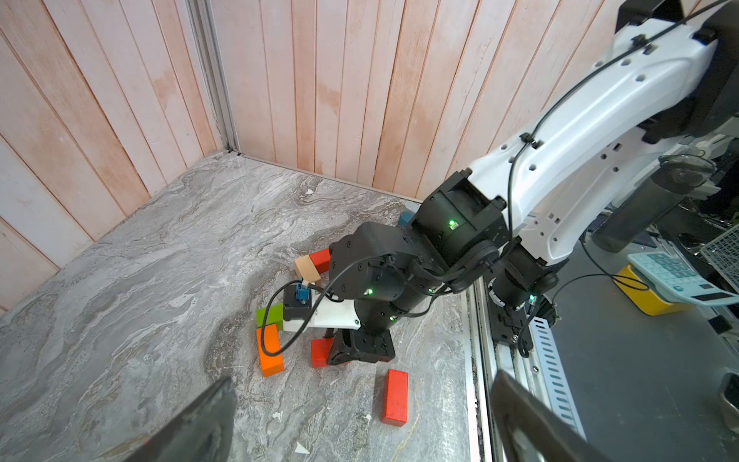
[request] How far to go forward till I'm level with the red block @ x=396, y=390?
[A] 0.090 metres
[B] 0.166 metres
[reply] B
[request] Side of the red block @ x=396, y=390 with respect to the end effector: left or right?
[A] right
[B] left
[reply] A
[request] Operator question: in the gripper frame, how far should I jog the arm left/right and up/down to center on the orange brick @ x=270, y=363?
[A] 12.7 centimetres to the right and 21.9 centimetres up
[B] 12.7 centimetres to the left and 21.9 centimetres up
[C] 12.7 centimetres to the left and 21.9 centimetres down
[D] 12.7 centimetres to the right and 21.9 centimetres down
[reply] C
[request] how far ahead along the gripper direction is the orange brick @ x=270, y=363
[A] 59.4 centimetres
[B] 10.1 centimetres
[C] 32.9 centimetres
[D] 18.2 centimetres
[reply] D
